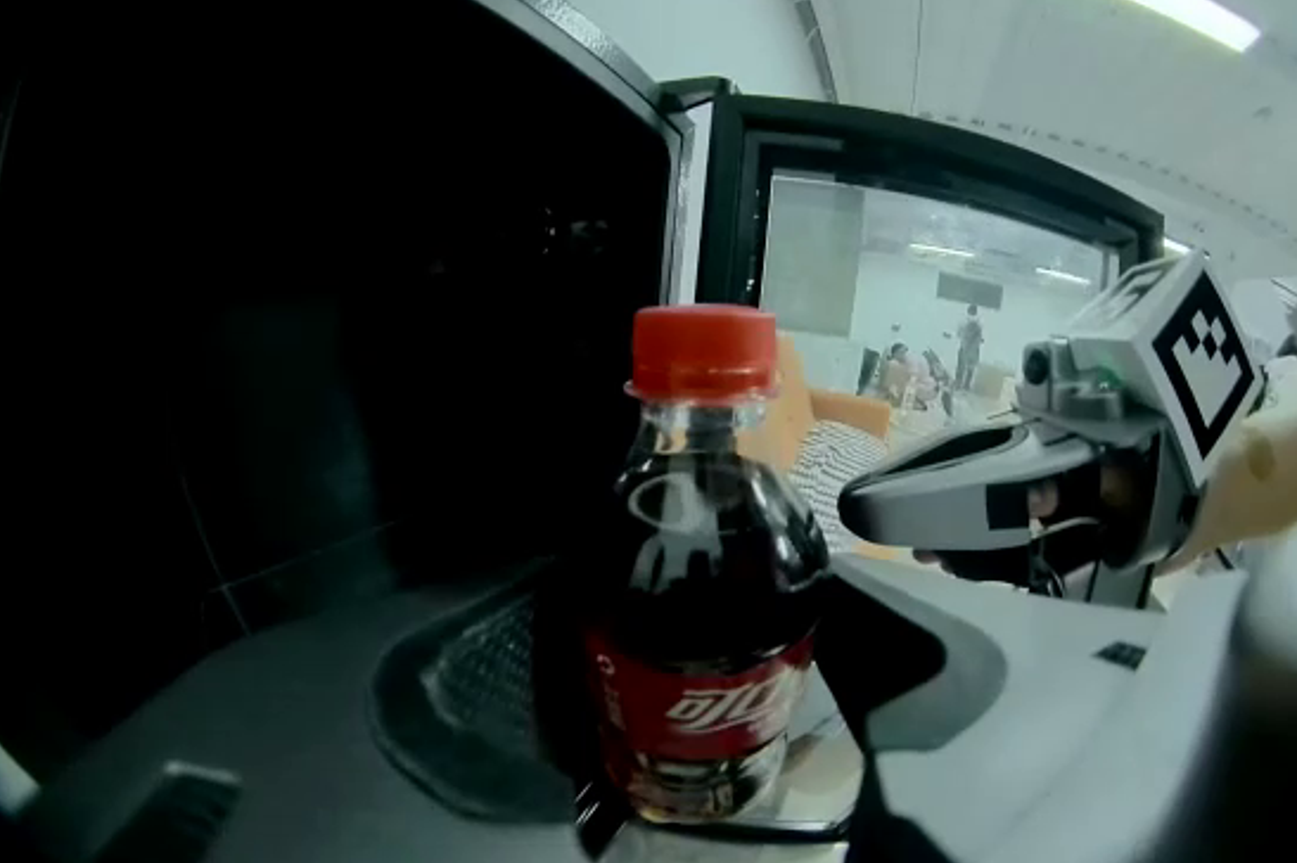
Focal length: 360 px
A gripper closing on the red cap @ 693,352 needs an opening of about 2.4 cm.
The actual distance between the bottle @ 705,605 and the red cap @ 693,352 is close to 6.3 cm.
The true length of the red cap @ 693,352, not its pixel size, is 3.8 cm.
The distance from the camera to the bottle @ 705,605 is 7.8 cm.
